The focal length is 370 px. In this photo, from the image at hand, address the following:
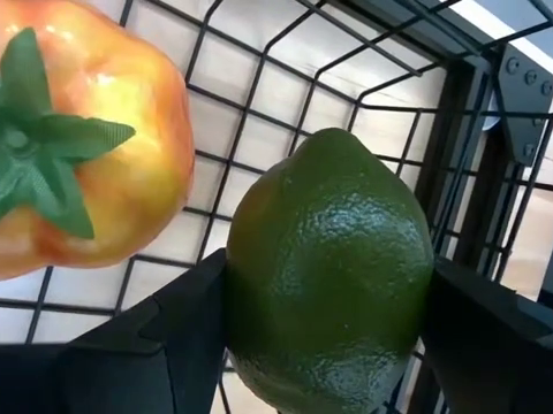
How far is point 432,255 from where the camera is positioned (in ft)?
0.300

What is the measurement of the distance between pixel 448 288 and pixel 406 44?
0.526ft

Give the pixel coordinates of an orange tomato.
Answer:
(43, 137)

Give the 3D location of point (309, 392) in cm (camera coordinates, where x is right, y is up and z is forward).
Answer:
(0.8, -4.3, 8.6)

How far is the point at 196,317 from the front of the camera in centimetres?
7.2

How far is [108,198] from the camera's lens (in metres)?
0.092

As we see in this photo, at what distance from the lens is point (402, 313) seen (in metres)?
0.085

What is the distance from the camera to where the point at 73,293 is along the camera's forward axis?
155 millimetres

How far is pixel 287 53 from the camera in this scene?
0.571ft

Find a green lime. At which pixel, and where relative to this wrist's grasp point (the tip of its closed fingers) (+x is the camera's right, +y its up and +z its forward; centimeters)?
[330,276], offset (-0.4, 0.2, -2.6)

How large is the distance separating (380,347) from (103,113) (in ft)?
0.276

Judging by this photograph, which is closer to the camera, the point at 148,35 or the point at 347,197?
the point at 347,197

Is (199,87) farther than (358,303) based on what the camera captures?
Yes

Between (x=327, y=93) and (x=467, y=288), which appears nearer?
(x=467, y=288)

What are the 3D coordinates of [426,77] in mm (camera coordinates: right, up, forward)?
(87, 75, 210)

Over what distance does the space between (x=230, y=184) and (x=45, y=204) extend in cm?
9.4

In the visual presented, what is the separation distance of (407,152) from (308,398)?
6.10 inches

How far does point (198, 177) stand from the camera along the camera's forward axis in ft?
0.551

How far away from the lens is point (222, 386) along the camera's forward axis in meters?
0.196
